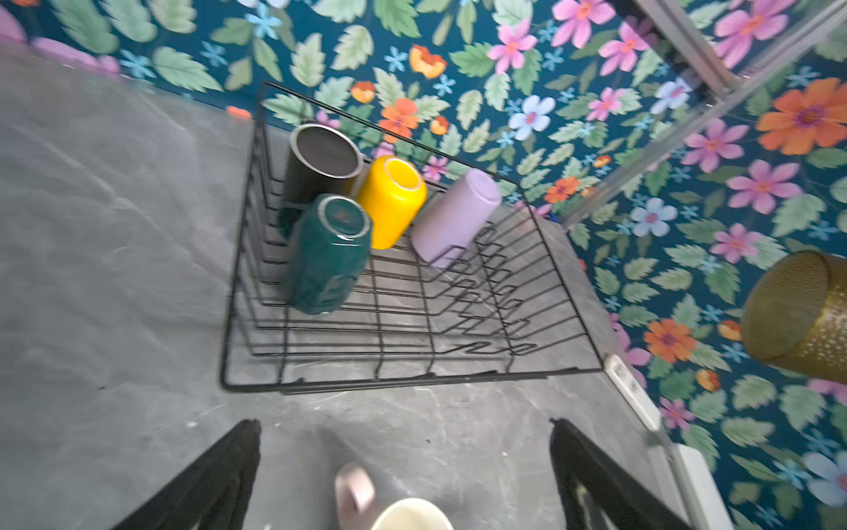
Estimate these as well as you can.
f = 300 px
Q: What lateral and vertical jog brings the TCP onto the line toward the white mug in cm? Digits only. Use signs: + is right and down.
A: [0.7, 17.1]
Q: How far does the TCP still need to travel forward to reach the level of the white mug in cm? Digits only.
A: 6.2
